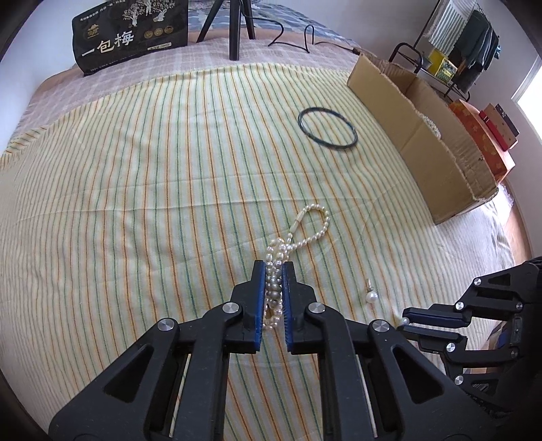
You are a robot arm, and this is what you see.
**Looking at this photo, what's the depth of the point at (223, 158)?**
The camera is 16.5 centimeters from the point at (223, 158).

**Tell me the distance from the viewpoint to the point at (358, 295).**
Somewhere near 13.7 centimeters.

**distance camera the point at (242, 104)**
Maybe 20.2 centimeters.

